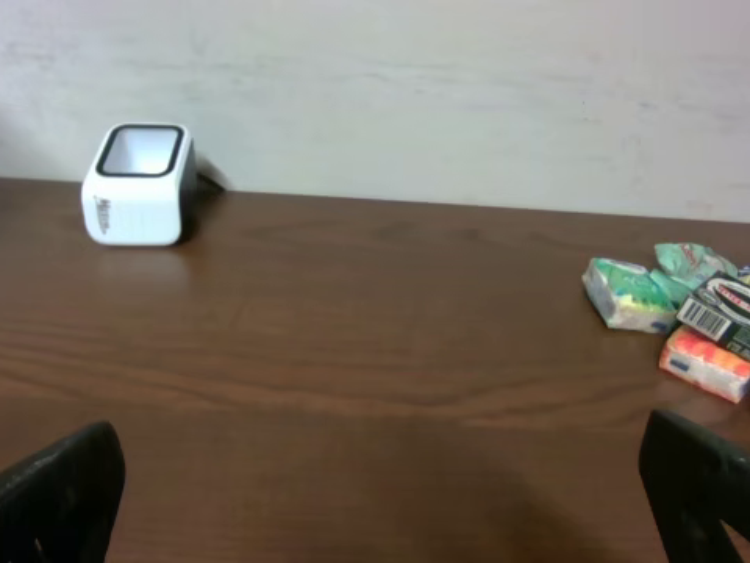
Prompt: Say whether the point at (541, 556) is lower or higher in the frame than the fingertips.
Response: Lower.

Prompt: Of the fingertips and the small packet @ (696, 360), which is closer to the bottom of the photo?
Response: The fingertips.

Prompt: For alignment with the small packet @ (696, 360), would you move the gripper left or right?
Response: Right.

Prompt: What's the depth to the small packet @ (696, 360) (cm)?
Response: 35.8 centimetres.

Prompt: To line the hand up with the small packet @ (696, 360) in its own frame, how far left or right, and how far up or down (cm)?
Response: Right 22.8 centimetres, down 13.0 centimetres.

